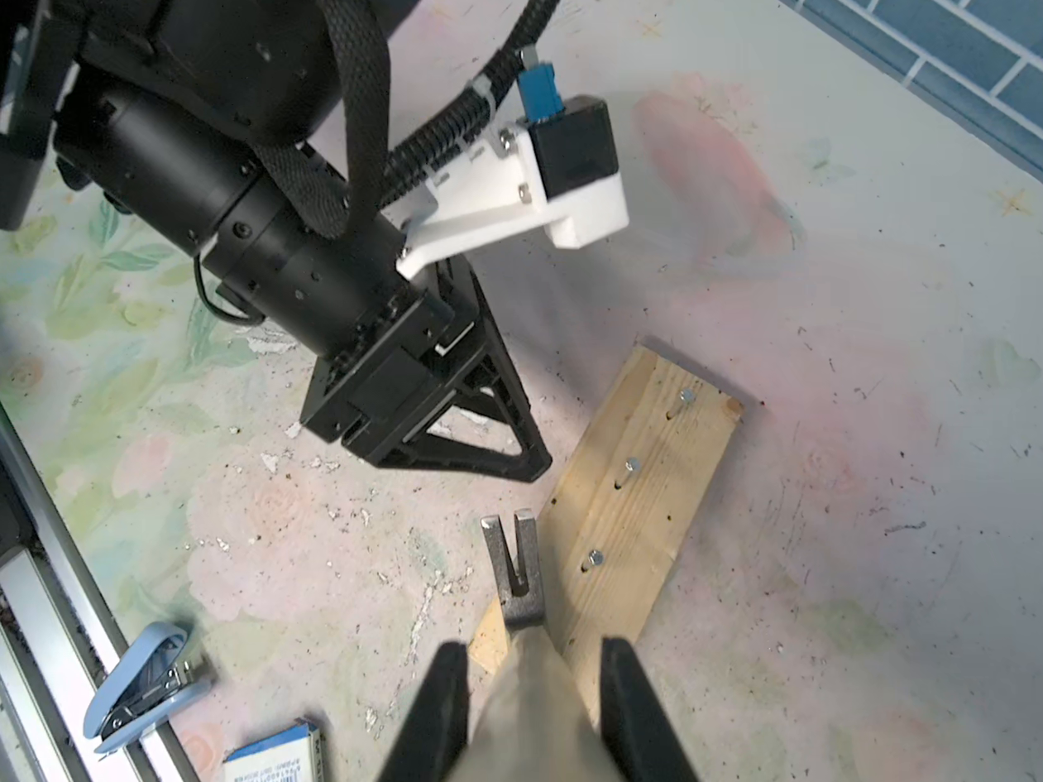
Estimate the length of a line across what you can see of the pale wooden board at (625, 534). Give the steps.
Physical span ≈ 7.8 cm
Edges: (551, 499), (675, 559)
Span in the image = sqrt((675 - 551)^2 + (559 - 499)^2) = 138 px
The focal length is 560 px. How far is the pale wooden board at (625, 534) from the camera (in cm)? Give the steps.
Distance = focal length * physical span / span in the image = 560 * 7.8 / 138 = 31.7 cm
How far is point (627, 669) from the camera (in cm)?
8.4
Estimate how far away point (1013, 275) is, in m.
0.43
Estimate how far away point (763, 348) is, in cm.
40.9
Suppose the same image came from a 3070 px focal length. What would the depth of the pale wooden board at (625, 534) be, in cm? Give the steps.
Distance = focal length * physical span / span in the image = 3070 * 7.8 / 138 = 173.5 cm
